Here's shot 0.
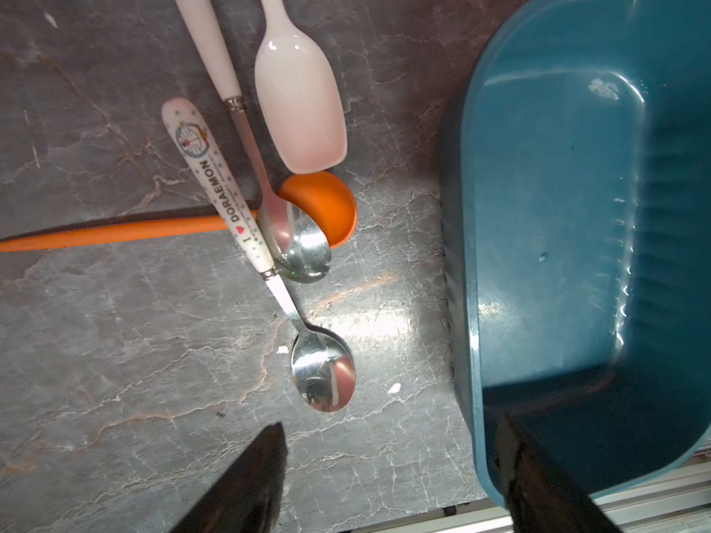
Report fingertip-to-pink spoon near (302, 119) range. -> around 13.6 centimetres
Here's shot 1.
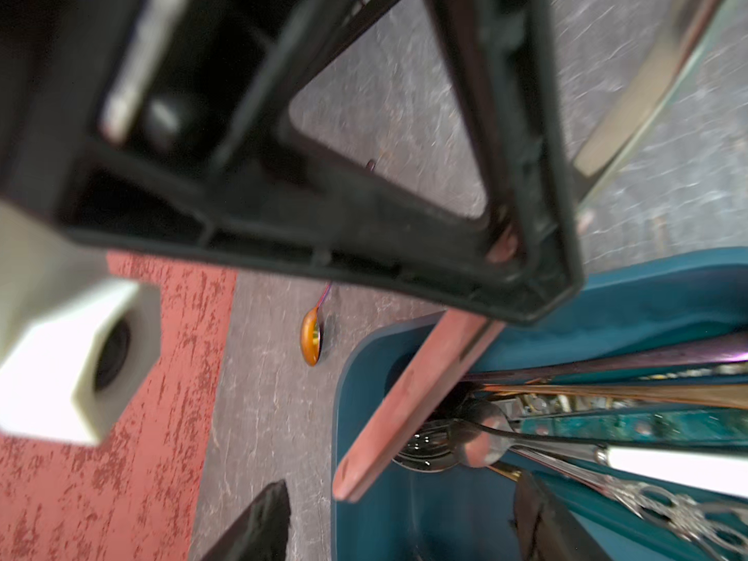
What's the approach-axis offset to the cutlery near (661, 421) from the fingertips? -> around 5.6 centimetres
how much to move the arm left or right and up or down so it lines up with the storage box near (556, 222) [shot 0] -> right by 10.7 centimetres; up by 1.3 centimetres
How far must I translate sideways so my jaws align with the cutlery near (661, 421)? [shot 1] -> right by 11.8 centimetres
